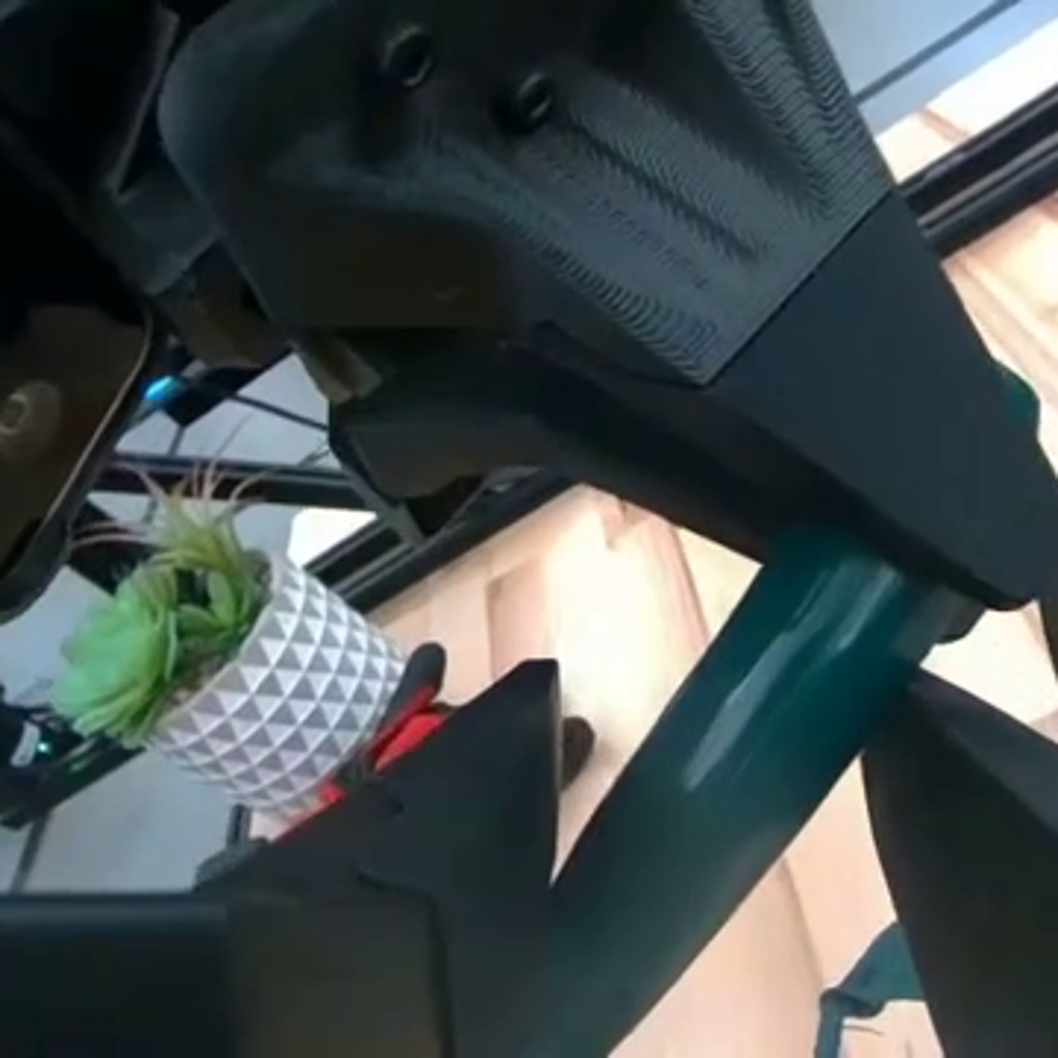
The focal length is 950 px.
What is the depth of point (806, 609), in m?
0.094
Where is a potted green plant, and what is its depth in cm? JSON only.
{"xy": [233, 671], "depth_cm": 49.7}
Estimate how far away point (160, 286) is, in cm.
9.5
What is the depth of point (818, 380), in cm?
8.5
